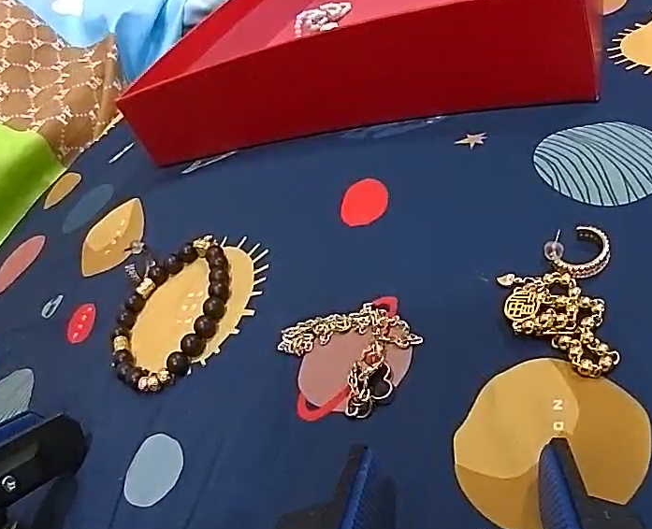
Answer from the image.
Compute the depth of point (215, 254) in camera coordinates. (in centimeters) 22.9 centimeters.
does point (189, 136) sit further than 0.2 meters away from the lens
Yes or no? Yes.
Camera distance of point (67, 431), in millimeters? 184 millimeters.
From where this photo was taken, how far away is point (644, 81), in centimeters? 19.9 centimeters.
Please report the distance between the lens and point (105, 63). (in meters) 0.499 meters.
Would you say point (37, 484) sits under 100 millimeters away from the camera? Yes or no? No.
